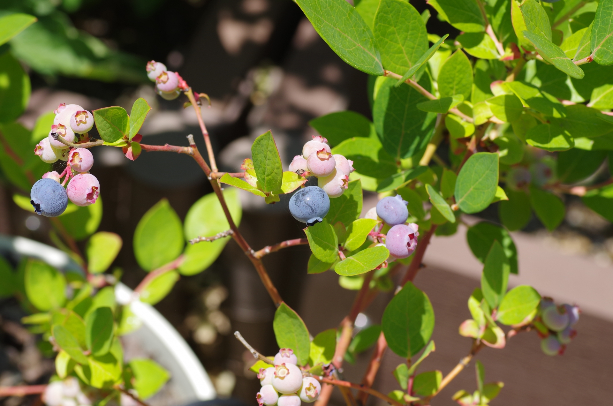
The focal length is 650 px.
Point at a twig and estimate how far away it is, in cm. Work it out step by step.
Location: (280, 246)
Edges: (253, 254), (307, 240)
Size in pixels = √((307 - 253)² + (254 - 240)²) = 56 px
Actual size ≈ 2.1 cm
Distance = focal length · actual size / size in pixels = 650 · 2.1 / 56 = 24.4 cm
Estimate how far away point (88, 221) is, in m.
0.376
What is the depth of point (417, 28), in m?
0.228
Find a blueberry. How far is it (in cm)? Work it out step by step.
Location: (309, 205)
Edges: (290, 212), (329, 197)
Size in pixels = √((329 - 290)² + (212 - 197)²) = 42 px
Actual size ≈ 1.3 cm
Distance = focal length · actual size / size in pixels = 650 · 1.3 / 42 = 20.1 cm
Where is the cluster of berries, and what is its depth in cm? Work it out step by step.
Location: (74, 159)
Edges: (57, 216), (75, 104)
Size in pixels = √((75 - 57)² + (216 - 104)²) = 113 px
Actual size ≈ 3.6 cm
Distance = focal length · actual size / size in pixels = 650 · 3.6 / 113 = 20.7 cm
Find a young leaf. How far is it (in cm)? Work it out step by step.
Location: (408, 321)
Edges: (403, 357), (412, 282)
Size in pixels = √((412 - 403)² + (357 - 282)²) = 76 px
Actual size ≈ 3.0 cm
Distance = focal length · actual size / size in pixels = 650 · 3.0 / 76 = 25.7 cm
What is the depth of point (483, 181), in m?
0.235
